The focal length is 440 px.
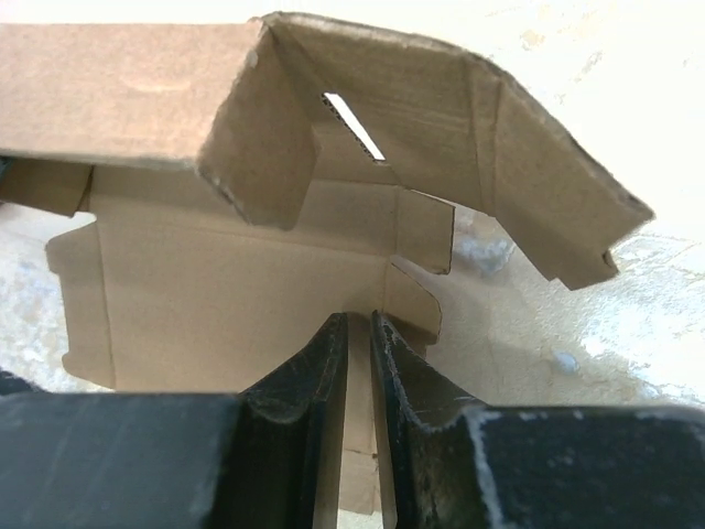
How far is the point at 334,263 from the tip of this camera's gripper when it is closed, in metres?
0.02

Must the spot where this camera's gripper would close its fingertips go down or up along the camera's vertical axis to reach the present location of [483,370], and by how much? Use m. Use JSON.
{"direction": "down", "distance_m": 0.019}

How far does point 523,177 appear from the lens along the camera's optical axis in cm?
9.5

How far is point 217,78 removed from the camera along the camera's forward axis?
0.253 ft

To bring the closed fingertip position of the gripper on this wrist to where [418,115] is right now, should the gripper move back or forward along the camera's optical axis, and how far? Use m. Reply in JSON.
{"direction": "back", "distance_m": 0.052}

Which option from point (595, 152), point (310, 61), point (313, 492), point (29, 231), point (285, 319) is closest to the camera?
point (313, 492)

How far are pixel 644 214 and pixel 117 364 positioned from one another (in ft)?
0.70

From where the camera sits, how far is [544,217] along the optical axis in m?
0.10

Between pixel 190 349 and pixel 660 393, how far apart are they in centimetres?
17.6

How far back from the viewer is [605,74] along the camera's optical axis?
132mm

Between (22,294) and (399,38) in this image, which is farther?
(22,294)

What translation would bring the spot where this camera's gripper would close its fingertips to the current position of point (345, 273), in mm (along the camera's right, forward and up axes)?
(-4, 7, 17)

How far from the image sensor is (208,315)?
0.583 ft

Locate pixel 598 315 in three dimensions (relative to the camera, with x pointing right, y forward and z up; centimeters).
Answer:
(7.8, 14.1, -1.5)

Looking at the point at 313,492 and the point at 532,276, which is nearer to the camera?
the point at 313,492

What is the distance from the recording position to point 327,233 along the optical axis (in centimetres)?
15.4

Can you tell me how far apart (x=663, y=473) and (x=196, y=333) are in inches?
6.96

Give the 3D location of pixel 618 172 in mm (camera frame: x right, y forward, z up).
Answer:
(80, 134, 31)

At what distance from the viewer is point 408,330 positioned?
0.16 metres

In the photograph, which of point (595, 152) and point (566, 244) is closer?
point (566, 244)

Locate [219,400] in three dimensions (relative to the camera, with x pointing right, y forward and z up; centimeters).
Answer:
(-1.1, 3.5, -1.0)

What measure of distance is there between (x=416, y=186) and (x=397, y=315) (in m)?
0.05

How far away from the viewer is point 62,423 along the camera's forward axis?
0.107ft

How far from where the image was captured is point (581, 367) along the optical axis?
0.477 ft

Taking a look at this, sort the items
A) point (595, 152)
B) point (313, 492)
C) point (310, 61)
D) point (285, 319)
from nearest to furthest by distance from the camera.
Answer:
point (313, 492), point (310, 61), point (595, 152), point (285, 319)

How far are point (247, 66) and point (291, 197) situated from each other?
39mm

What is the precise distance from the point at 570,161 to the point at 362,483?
0.15 m
